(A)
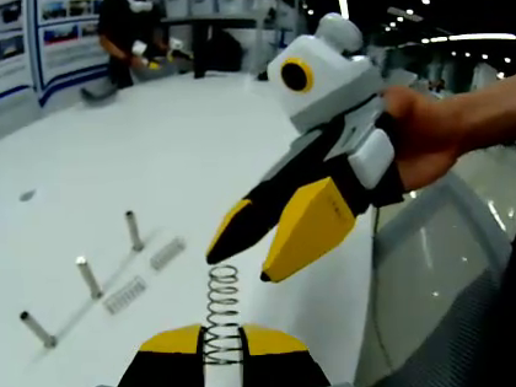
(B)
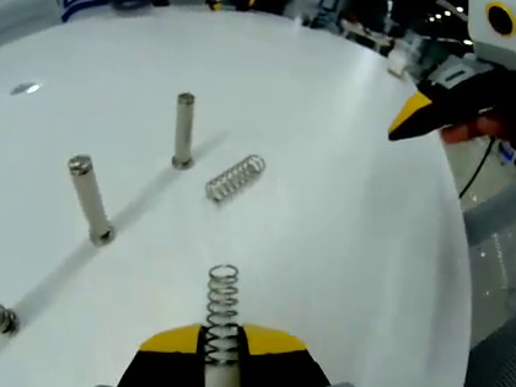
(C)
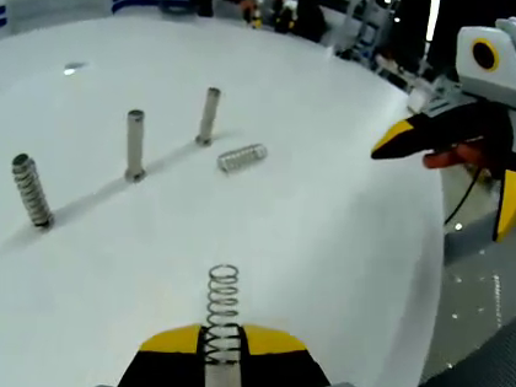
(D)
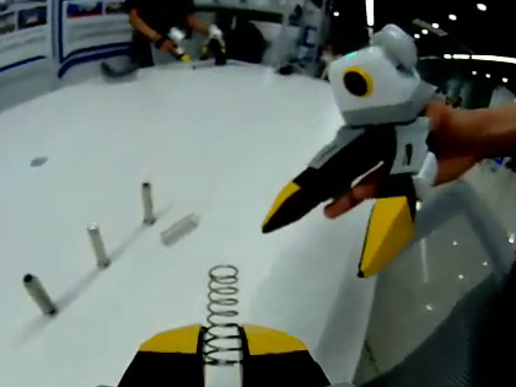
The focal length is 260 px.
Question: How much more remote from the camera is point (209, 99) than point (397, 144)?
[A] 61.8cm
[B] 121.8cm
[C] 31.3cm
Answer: [A]

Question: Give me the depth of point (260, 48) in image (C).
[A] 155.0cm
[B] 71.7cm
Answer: [B]

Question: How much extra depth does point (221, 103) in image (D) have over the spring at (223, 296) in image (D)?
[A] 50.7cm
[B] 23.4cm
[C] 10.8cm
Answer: [A]

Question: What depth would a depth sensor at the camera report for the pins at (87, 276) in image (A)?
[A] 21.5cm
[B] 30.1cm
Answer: [A]

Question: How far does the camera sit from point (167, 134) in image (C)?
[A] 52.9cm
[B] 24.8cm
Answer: [B]

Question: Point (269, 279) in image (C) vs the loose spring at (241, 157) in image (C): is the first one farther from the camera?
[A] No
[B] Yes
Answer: [A]

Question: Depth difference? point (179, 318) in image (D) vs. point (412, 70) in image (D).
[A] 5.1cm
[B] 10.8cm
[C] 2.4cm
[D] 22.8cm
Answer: [A]

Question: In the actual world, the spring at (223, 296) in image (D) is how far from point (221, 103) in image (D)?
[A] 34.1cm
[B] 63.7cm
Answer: [B]

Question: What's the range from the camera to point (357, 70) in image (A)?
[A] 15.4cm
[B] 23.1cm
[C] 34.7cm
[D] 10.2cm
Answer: [A]

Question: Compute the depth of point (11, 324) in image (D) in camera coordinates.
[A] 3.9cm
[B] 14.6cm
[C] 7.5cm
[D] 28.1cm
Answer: [B]

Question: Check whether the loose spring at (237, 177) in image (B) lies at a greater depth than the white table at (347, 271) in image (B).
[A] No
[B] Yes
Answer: [B]

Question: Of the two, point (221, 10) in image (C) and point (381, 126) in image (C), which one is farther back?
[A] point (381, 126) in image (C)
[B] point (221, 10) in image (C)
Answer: [B]

